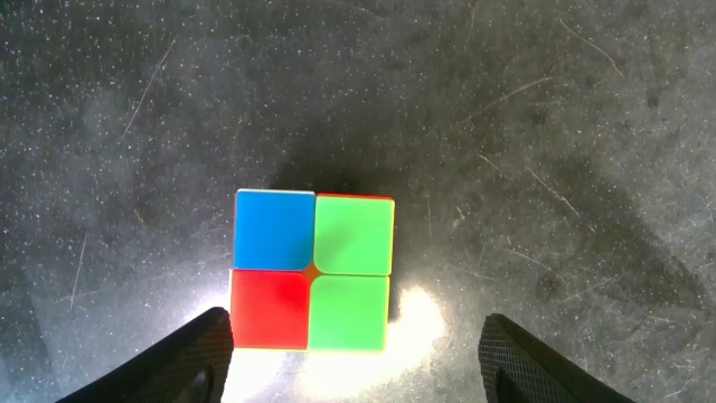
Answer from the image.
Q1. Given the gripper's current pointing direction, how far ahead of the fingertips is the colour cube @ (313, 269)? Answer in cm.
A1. 2.4

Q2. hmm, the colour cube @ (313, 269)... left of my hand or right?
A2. left

